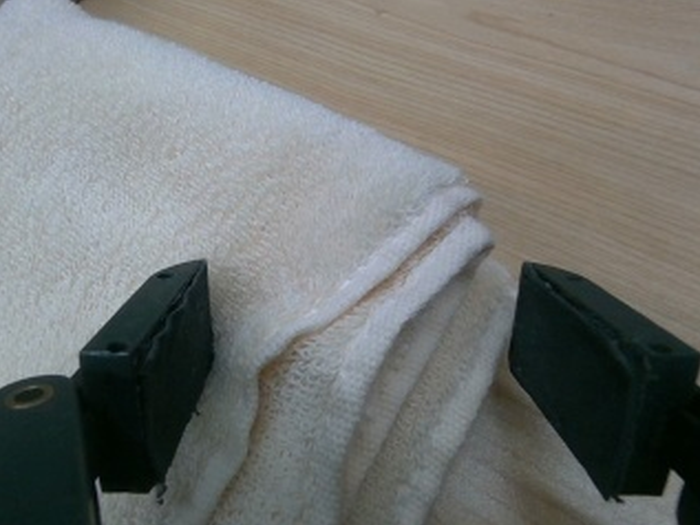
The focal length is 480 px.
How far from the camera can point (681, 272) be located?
12.7 centimetres

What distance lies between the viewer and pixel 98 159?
105 mm

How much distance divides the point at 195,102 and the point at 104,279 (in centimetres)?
4.4

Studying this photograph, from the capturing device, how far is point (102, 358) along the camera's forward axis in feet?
0.187

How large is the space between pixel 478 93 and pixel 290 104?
0.290ft

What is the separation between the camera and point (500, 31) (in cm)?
18.0

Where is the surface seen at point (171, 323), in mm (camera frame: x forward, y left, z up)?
(66, 25, -8)

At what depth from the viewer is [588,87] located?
16.1 cm

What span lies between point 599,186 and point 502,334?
7.5 centimetres

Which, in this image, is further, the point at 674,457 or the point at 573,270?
the point at 573,270

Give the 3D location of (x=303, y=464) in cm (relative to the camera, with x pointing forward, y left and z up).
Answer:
(7.2, 0.7, -3.0)

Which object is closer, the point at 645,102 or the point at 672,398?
the point at 672,398

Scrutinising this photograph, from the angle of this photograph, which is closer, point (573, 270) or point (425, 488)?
point (425, 488)

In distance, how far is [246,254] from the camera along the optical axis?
9.2 cm

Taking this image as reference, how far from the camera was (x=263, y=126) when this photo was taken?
10.0 cm

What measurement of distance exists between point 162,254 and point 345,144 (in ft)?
0.142

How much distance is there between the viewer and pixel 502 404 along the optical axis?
116 mm
